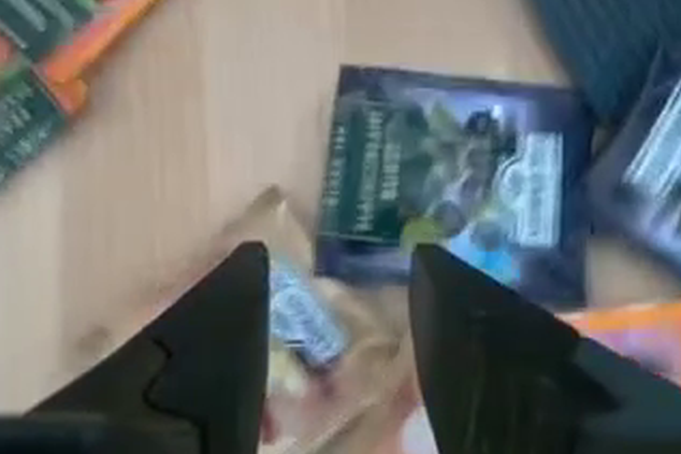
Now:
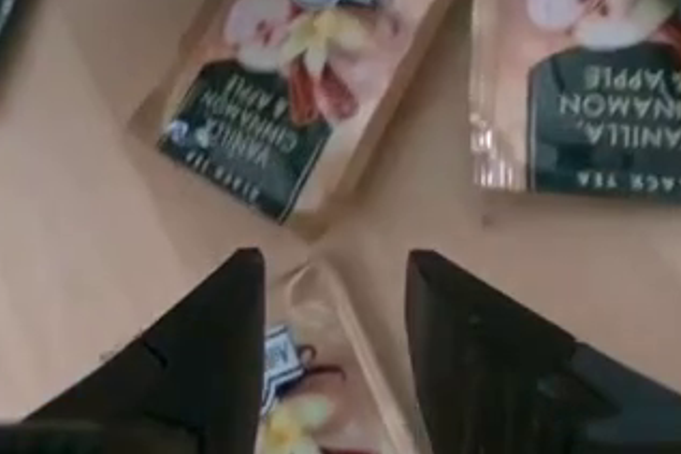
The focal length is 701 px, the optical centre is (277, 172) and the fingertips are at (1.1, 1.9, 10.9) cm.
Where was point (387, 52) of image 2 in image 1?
[313, 410]
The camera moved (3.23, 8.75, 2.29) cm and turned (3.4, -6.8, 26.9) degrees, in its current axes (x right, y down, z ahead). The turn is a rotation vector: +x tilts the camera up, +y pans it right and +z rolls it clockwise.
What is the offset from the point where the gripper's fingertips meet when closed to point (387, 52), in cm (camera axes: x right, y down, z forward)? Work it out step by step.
In image 1: (313, 410)
Lens distortion: small
Corrected for the turn = (313, 410) rotated by (-3.4, 6.8, -26.9) degrees = (515, 398)
Parallax in y = 398 - 52 = 346 px
Pixels from centre = 398 - 172 = 226 px
Depth = (focal length * move down - pixels from centre * move ahead) / parallax = (701 * 8.75 - 226 * 2.29) / 346 = (6133.75 - 517.54) / 346 = 5616.21 / 346 = 16.2 cm
Right of the camera = (x - centre x) * depth / focal length = (387 - 277) * 16.2 / 701 = 2.5 cm
Down from the camera = (y - centre y) * depth / focal length = (52 - 172) * 16.2 / 701 = -2.8 cm
From the fingertips = (right, down, depth) - fingertips = (2.5, -2.8, 16.2) - (1.1, 1.9, 10.9) = (1.4, -4.7, 5.3) cm
Between the fingers? no
